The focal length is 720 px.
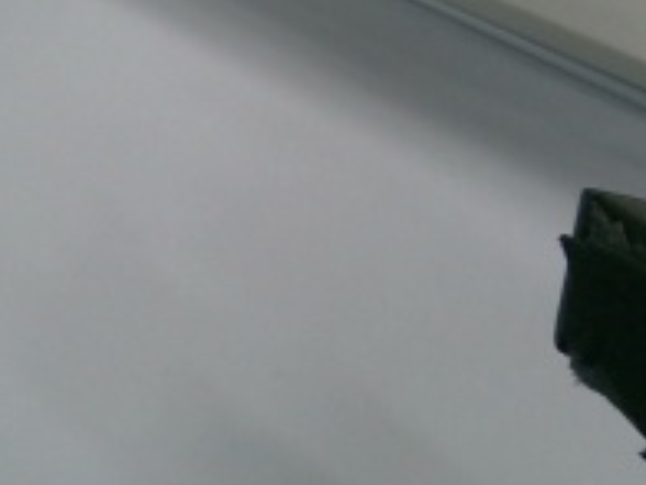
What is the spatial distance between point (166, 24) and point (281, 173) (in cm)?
7.9

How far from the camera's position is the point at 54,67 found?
23.4cm

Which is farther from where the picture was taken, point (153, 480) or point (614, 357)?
point (153, 480)

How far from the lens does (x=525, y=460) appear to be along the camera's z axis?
0.578ft

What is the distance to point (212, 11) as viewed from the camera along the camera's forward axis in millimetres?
254

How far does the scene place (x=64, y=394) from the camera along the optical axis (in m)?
0.174

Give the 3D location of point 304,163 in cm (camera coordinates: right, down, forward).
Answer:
(-0.6, -2.4, 21.7)

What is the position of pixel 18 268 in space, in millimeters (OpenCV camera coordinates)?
(-85, 8, 191)

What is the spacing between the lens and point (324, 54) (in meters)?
0.244

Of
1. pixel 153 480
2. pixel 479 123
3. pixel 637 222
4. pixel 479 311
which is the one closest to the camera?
pixel 637 222

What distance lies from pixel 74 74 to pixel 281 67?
0.234 feet

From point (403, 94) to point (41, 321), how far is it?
132mm

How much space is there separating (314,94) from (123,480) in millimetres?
131

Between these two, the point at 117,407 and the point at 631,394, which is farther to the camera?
the point at 117,407

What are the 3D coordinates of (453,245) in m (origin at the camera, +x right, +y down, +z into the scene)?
(0.034, 0.000, 0.205)

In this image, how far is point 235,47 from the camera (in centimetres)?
24.3

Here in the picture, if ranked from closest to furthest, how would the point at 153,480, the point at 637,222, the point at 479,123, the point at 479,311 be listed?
the point at 637,222, the point at 153,480, the point at 479,311, the point at 479,123

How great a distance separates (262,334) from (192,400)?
0.024 metres

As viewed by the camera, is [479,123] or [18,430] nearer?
[18,430]

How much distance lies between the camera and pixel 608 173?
0.728 ft

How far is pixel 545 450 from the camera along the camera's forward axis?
17.8cm

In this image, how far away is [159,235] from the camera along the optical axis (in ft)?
0.659

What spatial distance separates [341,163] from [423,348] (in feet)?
0.199
